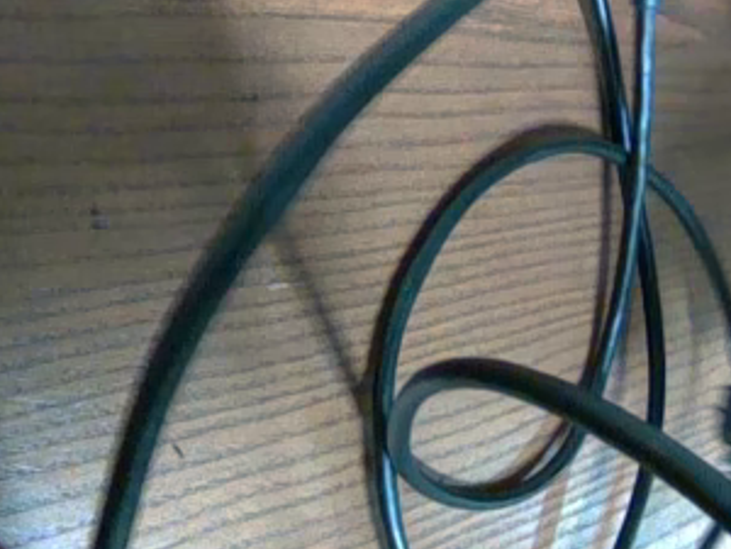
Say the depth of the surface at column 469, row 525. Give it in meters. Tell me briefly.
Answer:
Depth: 0.194 m.
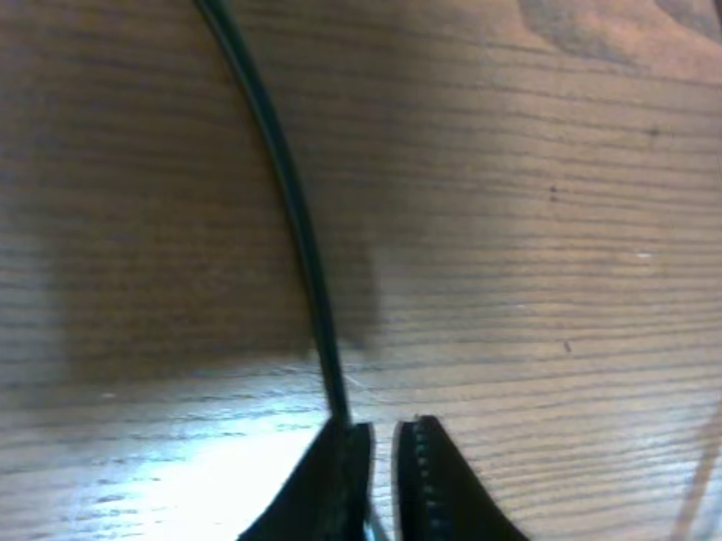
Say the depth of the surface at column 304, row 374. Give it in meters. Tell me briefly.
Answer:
Depth: 0.116 m.
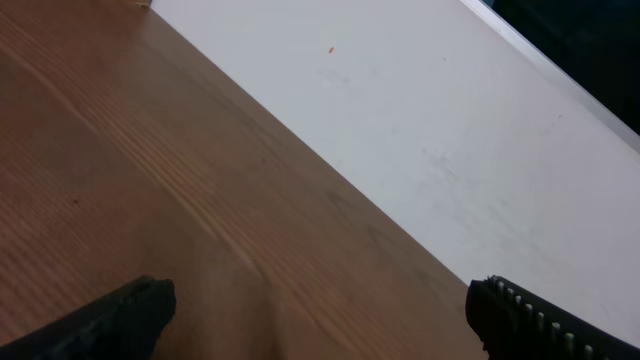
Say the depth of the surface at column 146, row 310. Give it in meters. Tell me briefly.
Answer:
Depth: 0.089 m.
